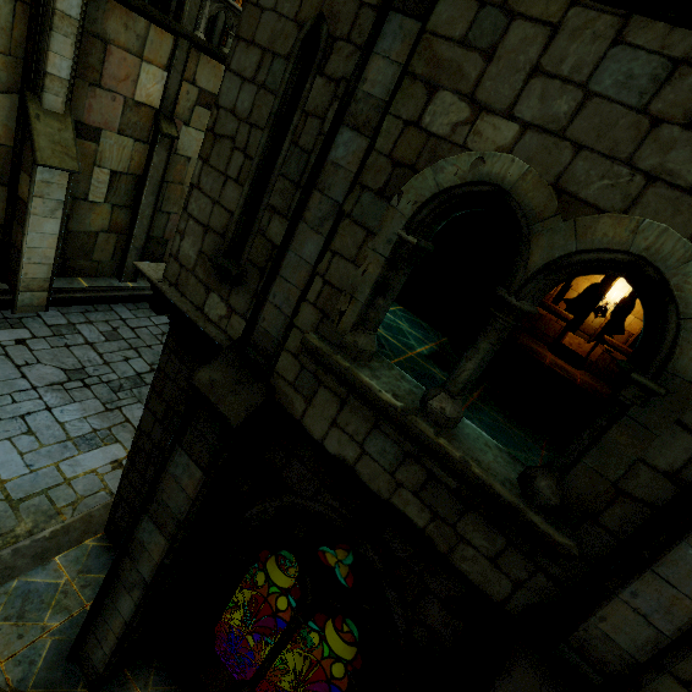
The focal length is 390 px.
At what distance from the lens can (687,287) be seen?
2.26m

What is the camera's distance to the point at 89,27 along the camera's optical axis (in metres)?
9.67

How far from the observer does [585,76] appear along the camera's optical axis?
93.3 inches

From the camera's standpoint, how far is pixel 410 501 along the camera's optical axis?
352 cm

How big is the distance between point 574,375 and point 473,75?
35.9ft

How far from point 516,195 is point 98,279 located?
48.7 ft

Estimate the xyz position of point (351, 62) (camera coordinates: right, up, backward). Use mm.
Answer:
(56, 2468, -3318)

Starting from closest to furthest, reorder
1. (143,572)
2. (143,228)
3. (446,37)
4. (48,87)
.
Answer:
(446,37) < (143,572) < (48,87) < (143,228)

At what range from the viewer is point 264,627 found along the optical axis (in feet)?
24.3

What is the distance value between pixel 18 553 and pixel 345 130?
8.44 m

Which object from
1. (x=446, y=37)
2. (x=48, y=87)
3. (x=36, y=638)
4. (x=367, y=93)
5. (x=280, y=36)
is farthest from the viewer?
(x=48, y=87)

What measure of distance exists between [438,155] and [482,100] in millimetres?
458

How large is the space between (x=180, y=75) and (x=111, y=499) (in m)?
11.8

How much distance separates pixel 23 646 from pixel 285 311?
6286 mm

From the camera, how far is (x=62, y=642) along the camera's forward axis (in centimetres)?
608

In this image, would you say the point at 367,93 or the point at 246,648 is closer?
the point at 367,93

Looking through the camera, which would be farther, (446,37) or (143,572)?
(143,572)

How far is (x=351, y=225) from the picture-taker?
11.2 ft

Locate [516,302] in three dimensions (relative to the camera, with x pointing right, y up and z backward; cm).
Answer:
(124, 32, -277)

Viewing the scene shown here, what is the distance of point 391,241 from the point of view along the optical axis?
10.6 ft

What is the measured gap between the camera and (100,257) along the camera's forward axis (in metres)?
13.5

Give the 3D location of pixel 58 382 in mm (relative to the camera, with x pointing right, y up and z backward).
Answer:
(-7224, -884, -10231)

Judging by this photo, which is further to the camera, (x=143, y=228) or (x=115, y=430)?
(x=143, y=228)
